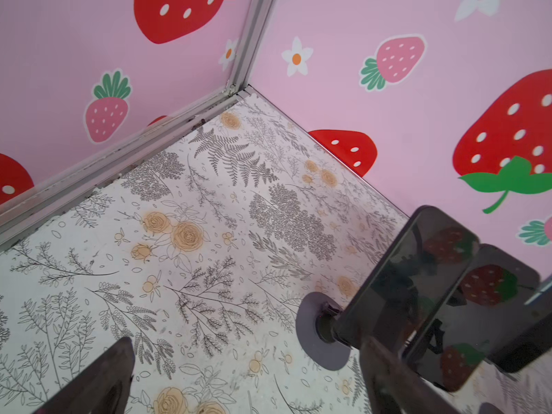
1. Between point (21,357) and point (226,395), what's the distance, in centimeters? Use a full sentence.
The distance separating point (21,357) and point (226,395) is roughly 17.9 cm.
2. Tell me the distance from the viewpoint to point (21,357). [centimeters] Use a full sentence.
Looking through the camera, point (21,357) is about 16.0 cm away.
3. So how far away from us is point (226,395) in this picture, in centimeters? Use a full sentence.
The camera is separated from point (226,395) by 21.6 cm.
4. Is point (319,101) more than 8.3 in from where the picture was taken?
yes
